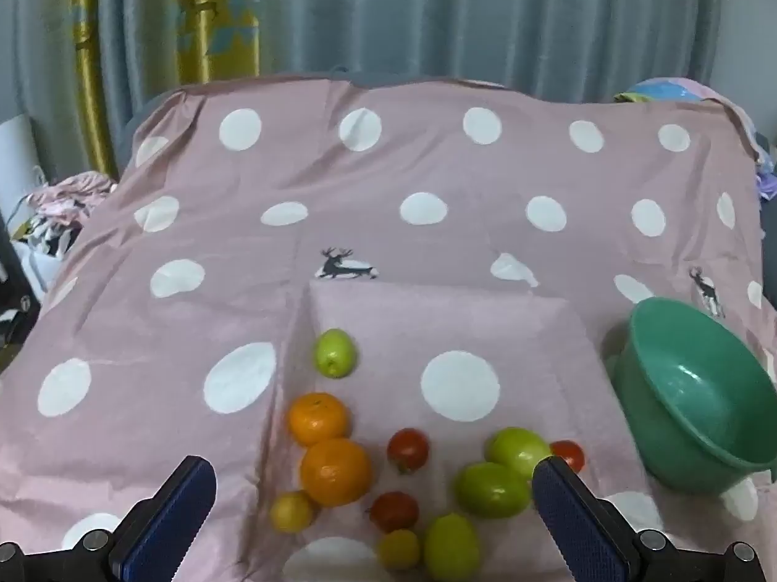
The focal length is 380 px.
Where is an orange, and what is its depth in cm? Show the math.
Pixel: (335, 468)
Edges: (299, 476), (371, 468)
Size in pixels = √((371 - 299)² + (476 - 468)²) = 72 px
Physical size ≈ 4.6 cm
Depth = focal length × physical size / size in pixels = 380 × 4.6 / 72 = 24.3 cm
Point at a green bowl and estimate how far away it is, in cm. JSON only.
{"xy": [699, 401], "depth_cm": 30.1}
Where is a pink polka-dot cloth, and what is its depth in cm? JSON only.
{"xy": [483, 237], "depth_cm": 49.4}
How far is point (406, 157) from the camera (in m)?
0.540
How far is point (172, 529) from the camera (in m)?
0.076
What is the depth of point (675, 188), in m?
0.473
